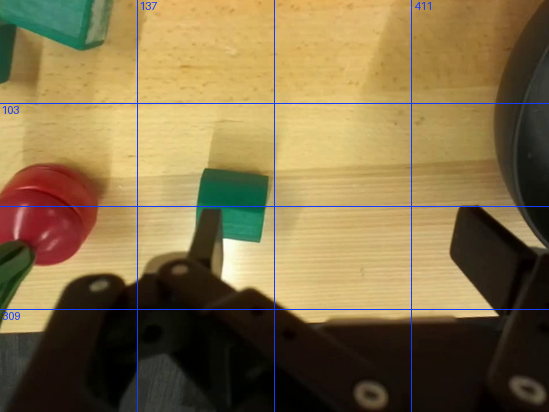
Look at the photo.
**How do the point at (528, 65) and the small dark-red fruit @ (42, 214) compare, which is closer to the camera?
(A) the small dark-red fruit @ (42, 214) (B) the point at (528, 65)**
(B)

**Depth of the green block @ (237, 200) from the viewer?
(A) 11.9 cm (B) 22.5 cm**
(B)

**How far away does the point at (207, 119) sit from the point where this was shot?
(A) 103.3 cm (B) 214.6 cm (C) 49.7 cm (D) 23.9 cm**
(D)

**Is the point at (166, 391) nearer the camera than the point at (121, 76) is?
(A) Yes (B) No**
(B)

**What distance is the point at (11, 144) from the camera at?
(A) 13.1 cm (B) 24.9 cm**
(B)

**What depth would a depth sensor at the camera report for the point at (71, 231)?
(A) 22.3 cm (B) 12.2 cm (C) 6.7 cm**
(A)

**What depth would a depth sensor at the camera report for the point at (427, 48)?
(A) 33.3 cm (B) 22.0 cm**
(B)

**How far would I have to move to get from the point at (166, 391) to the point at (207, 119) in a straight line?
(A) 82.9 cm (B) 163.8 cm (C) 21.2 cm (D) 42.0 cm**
(B)

